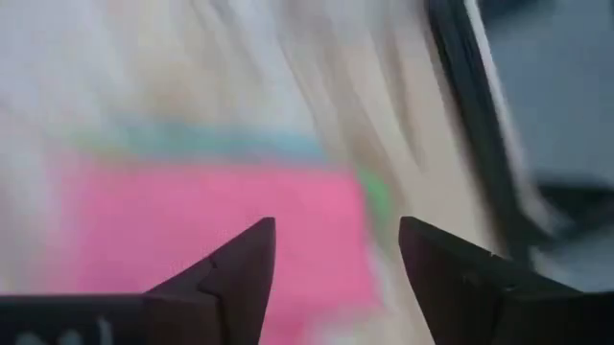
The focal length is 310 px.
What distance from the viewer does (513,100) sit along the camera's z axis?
244mm

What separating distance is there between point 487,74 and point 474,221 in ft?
0.392

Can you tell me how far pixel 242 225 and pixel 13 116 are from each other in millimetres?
176

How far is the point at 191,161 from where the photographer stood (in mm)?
225

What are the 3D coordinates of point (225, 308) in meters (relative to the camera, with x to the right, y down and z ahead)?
(-0.016, 0.026, 0.060)

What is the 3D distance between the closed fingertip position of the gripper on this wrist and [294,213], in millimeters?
74

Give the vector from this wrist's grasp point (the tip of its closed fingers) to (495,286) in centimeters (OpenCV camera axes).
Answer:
(2.6, 0.3, -4.9)

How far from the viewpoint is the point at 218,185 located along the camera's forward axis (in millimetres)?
177

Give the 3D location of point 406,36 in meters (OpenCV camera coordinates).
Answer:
(0.077, -0.109, 0.247)

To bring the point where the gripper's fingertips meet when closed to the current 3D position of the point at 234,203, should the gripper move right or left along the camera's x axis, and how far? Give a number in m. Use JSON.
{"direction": "left", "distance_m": 0.053}

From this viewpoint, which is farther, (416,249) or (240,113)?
(240,113)

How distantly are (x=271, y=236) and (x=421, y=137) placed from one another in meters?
0.193

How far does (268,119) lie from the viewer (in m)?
0.233

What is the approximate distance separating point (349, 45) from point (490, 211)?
0.592ft

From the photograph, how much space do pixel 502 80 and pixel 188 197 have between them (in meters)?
0.244

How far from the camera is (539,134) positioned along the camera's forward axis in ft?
0.822

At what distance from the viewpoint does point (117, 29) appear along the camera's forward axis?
0.215 metres

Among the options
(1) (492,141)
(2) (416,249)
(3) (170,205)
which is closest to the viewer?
(2) (416,249)

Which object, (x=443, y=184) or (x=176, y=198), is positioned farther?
(x=443, y=184)

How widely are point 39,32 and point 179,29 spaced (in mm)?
90

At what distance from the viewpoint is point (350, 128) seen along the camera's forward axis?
0.797ft

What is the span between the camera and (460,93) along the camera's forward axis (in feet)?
0.822

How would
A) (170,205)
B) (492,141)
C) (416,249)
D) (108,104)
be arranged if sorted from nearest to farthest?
(416,249), (170,205), (108,104), (492,141)

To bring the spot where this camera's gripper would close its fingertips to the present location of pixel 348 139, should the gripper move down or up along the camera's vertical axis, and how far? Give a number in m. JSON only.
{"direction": "up", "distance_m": 0.045}

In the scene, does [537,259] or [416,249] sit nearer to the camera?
[416,249]

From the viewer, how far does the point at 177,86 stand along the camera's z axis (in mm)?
223

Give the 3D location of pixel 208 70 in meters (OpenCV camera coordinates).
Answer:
(-0.073, -0.075, 0.225)
